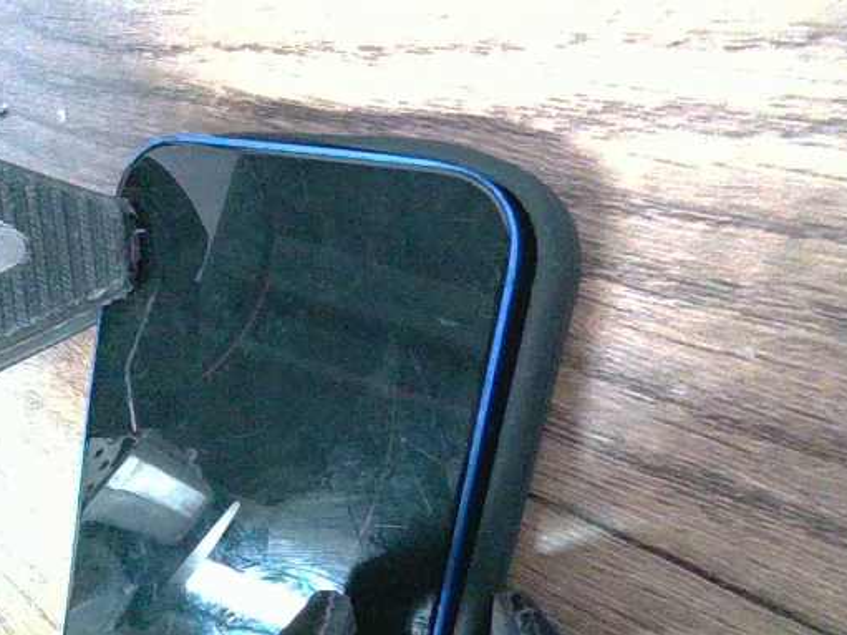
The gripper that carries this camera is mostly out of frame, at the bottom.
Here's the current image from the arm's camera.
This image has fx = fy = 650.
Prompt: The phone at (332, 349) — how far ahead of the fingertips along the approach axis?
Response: The approach depth from the fingertips to the phone at (332, 349) is about 2.1 centimetres.

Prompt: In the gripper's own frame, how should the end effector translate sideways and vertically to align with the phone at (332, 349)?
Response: To line the gripper up with the phone at (332, 349) in its own frame, it should move 1.4 centimetres to the left and 3.6 centimetres up.

